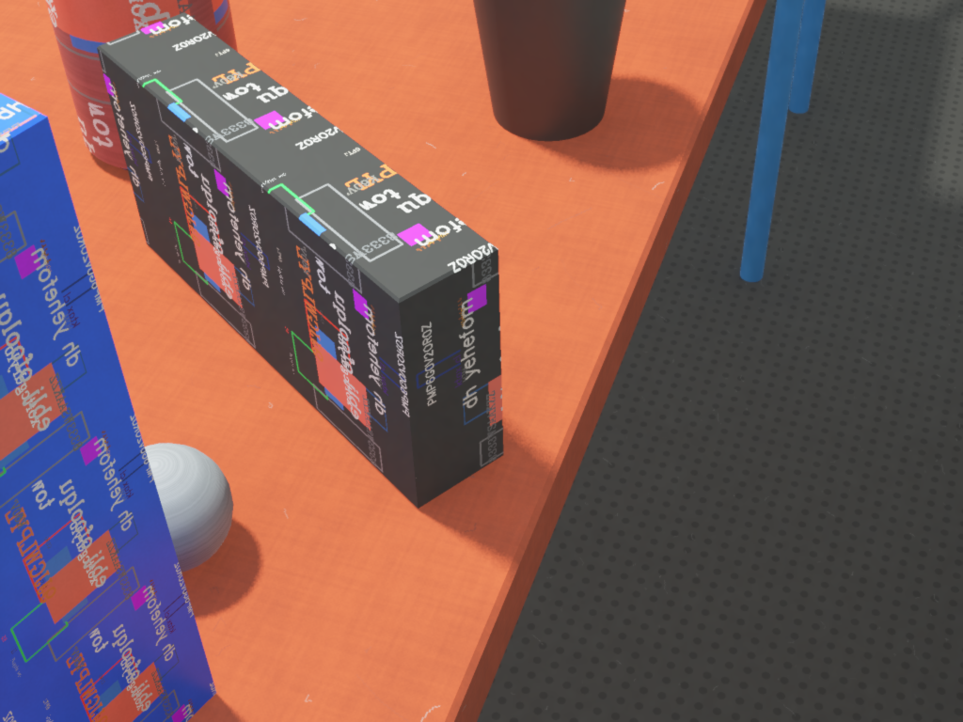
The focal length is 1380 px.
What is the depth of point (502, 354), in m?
0.492
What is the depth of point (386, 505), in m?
0.443
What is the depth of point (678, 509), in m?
1.435
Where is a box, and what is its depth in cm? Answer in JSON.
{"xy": [314, 254], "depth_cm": 41.1}
